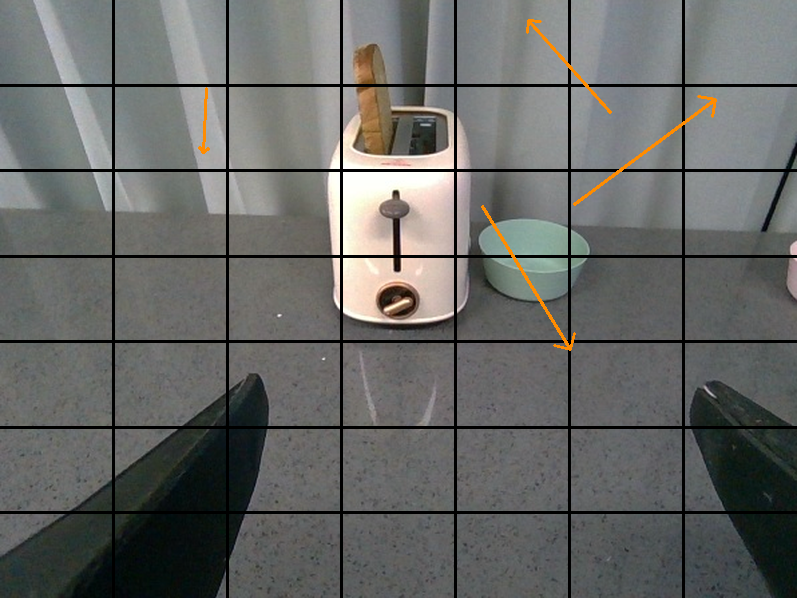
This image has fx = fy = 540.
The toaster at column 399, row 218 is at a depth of four hundred twenty-three millimetres.
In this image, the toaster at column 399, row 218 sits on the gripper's left.
